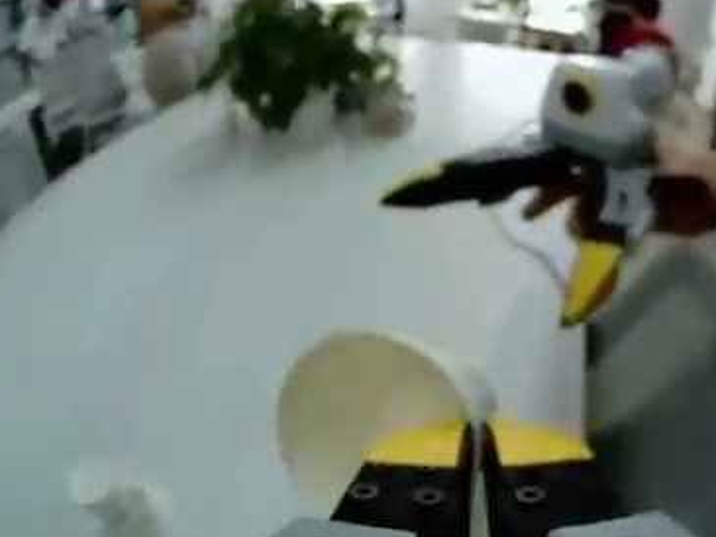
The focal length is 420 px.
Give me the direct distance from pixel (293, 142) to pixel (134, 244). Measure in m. 0.400 metres.
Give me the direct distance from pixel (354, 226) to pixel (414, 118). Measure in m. 0.417 metres.
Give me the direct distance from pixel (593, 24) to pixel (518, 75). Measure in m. 2.133 metres.
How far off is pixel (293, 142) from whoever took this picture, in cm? 85.7 centimetres.
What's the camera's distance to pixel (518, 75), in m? 1.257 metres.
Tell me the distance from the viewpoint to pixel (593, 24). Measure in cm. 248.0 centimetres.
